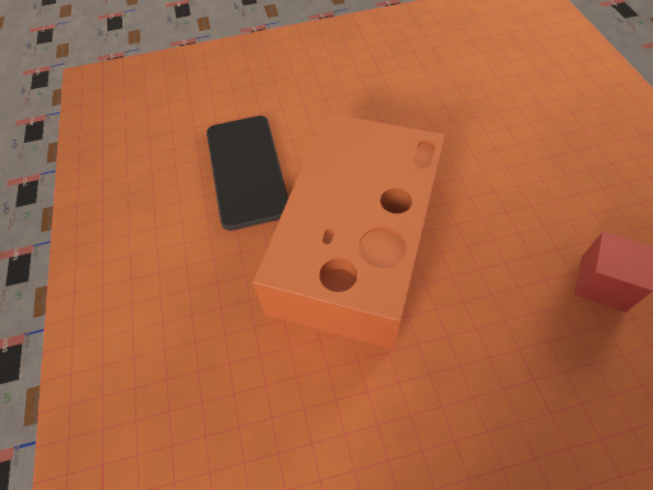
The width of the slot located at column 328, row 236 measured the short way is 0.8cm.
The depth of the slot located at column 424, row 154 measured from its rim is 0.4cm.
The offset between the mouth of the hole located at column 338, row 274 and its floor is 1.8cm.
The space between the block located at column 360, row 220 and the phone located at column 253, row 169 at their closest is 1.4cm.
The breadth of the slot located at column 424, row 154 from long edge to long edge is 1.6cm.
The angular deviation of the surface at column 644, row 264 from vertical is 90 degrees.
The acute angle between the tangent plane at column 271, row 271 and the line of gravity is 90 degrees.
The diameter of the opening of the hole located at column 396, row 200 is 2.8cm.
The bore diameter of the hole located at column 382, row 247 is 3.9cm.
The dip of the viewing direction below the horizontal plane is 58 degrees.
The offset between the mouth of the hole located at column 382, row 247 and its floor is 0.3cm.
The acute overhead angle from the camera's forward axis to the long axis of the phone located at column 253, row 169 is 10 degrees.
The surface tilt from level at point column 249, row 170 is 0 degrees.
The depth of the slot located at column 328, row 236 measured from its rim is 0.6cm.
